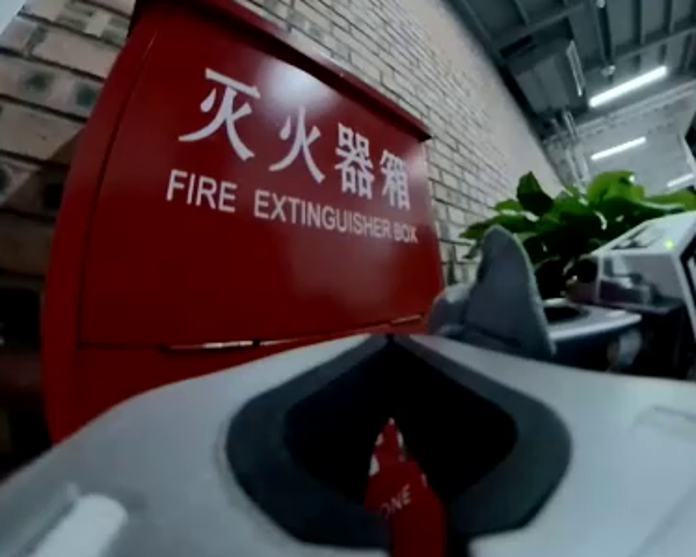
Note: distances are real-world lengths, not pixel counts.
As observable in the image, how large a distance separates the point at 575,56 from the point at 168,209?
11.955ft

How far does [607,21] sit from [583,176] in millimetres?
2564

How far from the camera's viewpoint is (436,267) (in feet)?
1.035

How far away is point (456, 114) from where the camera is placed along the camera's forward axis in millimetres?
985

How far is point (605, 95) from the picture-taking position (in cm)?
226.4

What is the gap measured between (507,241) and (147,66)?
0.744 ft

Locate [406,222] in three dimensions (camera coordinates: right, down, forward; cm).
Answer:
(6.1, -5.7, 28.5)

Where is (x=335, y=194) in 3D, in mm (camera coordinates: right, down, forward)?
(-10, -67, 219)

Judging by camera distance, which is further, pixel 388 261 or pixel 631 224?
pixel 631 224

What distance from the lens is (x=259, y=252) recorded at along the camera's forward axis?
6.80 inches

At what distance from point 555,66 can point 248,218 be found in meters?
3.447

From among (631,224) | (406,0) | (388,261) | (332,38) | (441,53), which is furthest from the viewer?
(441,53)

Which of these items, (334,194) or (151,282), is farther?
(334,194)

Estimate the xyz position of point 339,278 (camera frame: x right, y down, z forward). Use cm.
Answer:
(-0.6, 0.0, 21.6)

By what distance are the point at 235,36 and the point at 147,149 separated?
0.121 metres

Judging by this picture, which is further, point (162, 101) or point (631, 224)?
point (631, 224)

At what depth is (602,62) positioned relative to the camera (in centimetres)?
182.6

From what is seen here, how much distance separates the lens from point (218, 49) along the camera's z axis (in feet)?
0.491

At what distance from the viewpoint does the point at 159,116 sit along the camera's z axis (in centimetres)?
12.9

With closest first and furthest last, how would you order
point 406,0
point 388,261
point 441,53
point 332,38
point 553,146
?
point 388,261 → point 332,38 → point 406,0 → point 441,53 → point 553,146

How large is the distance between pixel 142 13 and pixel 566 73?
3.635 metres

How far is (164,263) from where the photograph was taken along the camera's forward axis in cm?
13.5

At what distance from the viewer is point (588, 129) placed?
2863 millimetres
